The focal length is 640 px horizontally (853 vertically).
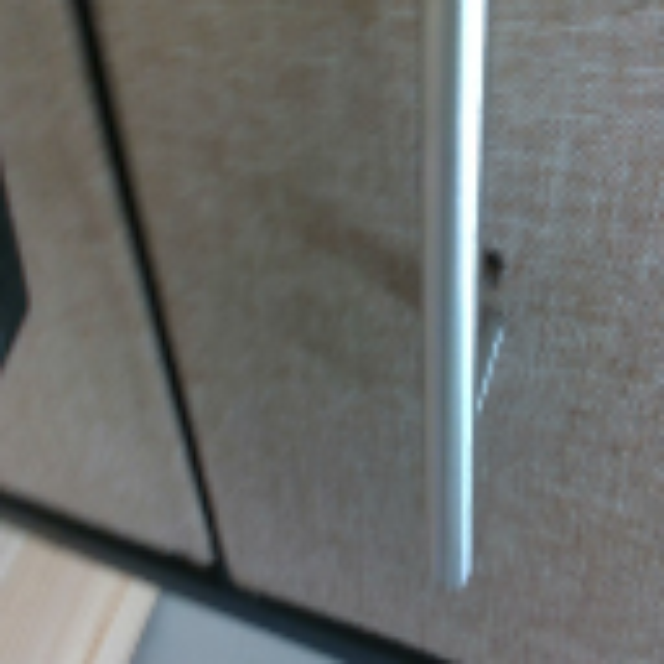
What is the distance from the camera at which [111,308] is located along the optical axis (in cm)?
23.2

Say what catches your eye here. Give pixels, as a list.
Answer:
- silver bar (459, 287)
